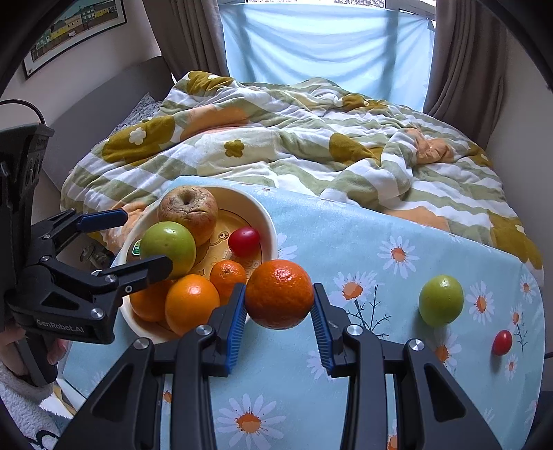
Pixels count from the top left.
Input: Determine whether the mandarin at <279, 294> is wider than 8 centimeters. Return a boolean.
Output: false
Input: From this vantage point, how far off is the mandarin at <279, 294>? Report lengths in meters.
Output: 0.095
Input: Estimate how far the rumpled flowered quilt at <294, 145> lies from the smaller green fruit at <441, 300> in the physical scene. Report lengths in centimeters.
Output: 58.2
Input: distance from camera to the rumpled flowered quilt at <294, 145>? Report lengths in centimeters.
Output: 61.0
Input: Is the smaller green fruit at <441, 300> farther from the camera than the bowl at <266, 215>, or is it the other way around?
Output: bowl
